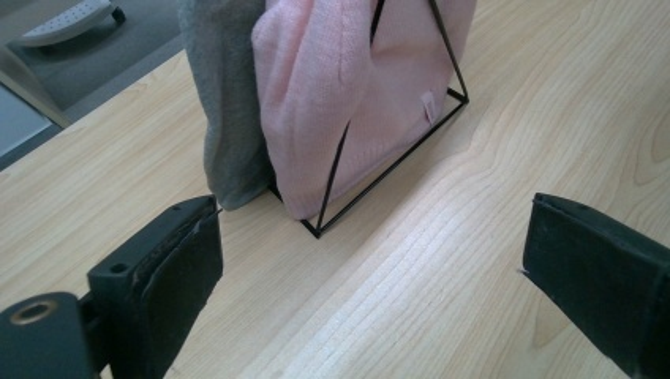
The pink hat located at x=348, y=87 has a depth from the camera of 16.6cm.
Measured from the camera, point x=530, y=150 is 28.9cm away.
The scene depth at point x=348, y=180 is 27.7cm.
